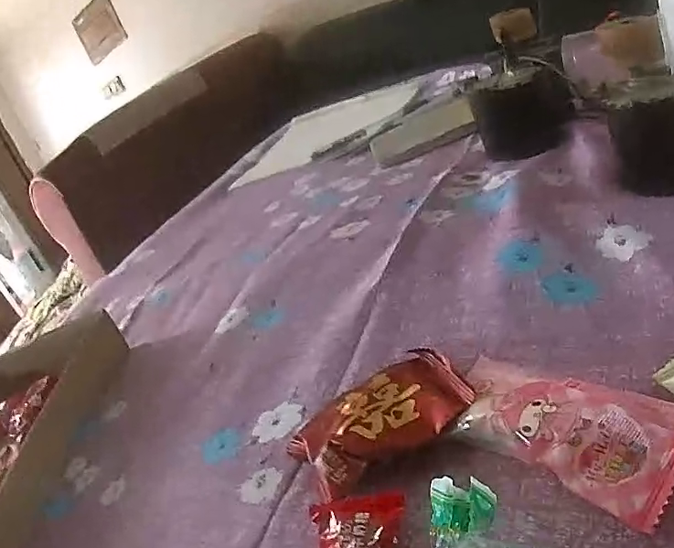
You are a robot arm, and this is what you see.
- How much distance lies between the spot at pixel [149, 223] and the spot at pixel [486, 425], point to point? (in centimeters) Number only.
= 151.1
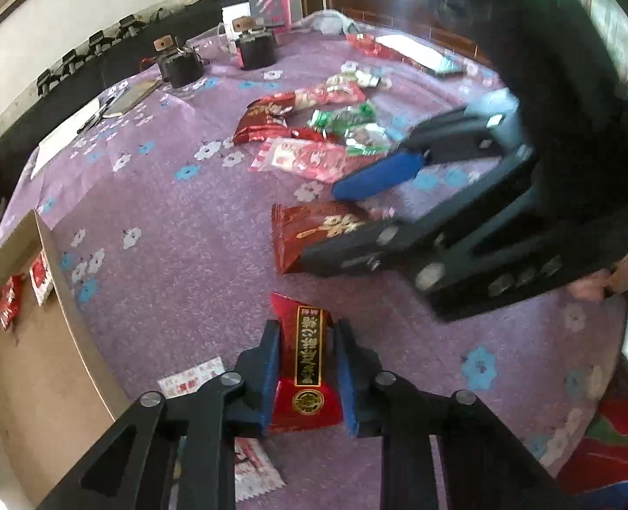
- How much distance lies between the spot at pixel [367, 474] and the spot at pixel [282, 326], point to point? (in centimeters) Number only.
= 8.2
